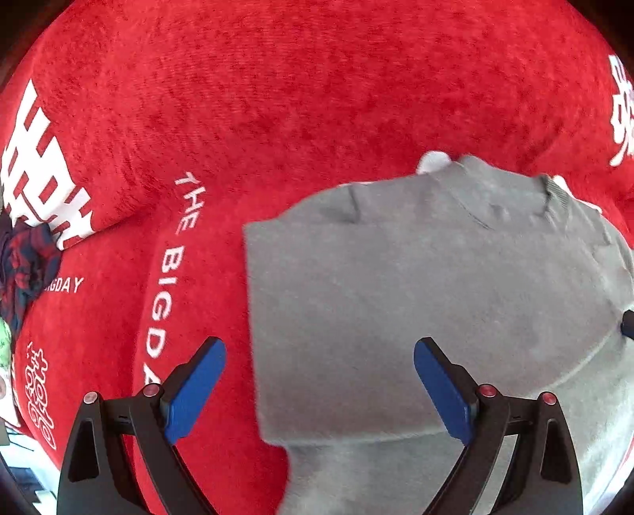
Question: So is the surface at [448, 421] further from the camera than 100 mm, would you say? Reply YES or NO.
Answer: NO

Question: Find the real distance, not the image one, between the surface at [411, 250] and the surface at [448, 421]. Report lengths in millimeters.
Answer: approximately 114 mm

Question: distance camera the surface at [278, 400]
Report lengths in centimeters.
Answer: approximately 12.5 cm

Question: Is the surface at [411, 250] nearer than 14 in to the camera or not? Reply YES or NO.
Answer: YES

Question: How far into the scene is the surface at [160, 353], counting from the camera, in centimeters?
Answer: approximately 17.1 cm

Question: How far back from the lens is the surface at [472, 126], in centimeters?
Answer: approximately 15.1 cm

